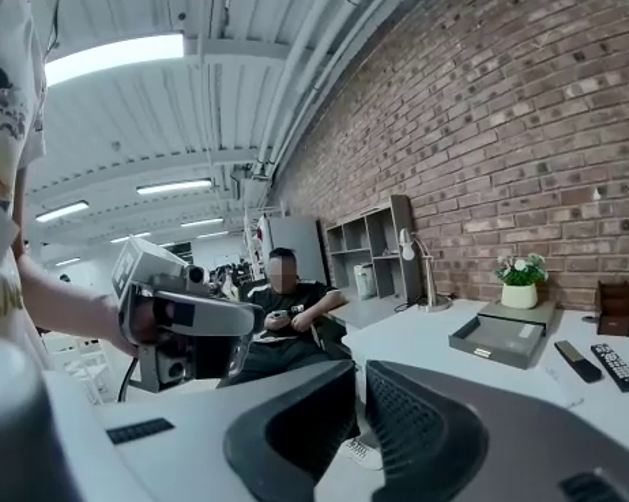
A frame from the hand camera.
Say which is more distant from the camera: the tray at (505, 339) or pixel (283, 221).
=> pixel (283, 221)
Say which is more distant from the camera: pixel (498, 121) or pixel (308, 94).
=> pixel (308, 94)
Say which is more distant from the camera: pixel (198, 238) or pixel (296, 185).
=> pixel (198, 238)
Let me know the depth of pixel (451, 120).
=> approximately 0.73 meters
Could you estimate how far pixel (381, 324) is from the camera?
=> approximately 0.80 meters
